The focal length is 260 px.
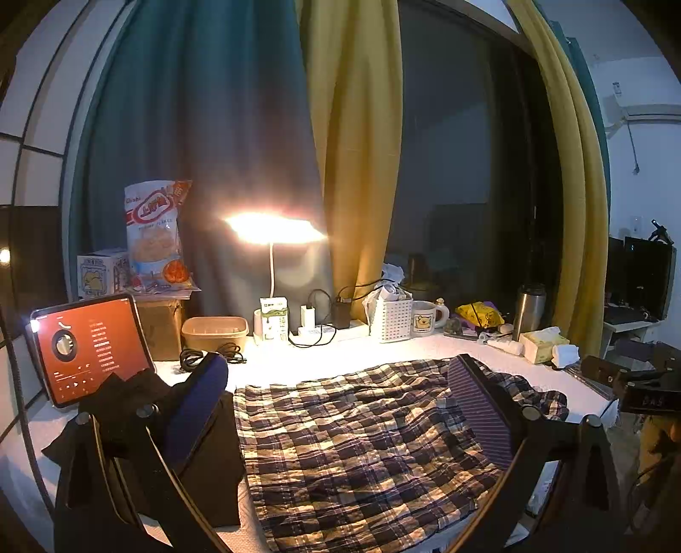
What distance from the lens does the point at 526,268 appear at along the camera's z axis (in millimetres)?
1019

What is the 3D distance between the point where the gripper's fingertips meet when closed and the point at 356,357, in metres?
0.501

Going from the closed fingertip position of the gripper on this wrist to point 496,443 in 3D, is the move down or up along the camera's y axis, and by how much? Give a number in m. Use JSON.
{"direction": "down", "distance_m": 0.018}

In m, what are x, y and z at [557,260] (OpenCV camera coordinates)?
(0.951, -0.082, 0.835)

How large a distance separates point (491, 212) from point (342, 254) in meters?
0.981

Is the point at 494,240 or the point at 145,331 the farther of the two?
the point at 494,240

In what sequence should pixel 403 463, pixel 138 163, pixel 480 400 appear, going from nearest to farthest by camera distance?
pixel 480 400
pixel 403 463
pixel 138 163

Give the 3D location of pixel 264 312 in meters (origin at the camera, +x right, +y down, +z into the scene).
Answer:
(-0.184, 0.081, 0.624)

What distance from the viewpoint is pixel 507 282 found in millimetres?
1122

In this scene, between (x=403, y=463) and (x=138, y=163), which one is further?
(x=138, y=163)

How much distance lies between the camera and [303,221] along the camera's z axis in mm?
567

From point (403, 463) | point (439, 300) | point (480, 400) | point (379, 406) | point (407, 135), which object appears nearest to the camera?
point (480, 400)

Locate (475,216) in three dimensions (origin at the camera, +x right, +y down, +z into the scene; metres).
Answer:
(0.659, -0.304, 1.112)

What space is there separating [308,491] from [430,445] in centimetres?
17.1

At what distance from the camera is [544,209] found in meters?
0.901

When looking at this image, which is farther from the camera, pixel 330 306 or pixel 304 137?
pixel 330 306

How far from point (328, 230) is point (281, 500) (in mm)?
609

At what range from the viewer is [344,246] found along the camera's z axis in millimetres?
696

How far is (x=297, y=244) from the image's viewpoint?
24.62 inches

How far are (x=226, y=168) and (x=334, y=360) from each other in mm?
534

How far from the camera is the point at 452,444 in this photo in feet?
0.917

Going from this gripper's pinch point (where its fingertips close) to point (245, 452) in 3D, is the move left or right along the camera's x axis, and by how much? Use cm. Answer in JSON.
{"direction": "left", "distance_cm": 11.6}

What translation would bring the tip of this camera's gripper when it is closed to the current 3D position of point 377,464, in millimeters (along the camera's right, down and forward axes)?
(47, 191, 127)

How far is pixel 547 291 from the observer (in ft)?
2.926

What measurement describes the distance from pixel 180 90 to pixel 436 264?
114.2cm

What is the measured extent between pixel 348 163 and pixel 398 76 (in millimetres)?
292

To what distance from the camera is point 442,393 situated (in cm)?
38.1
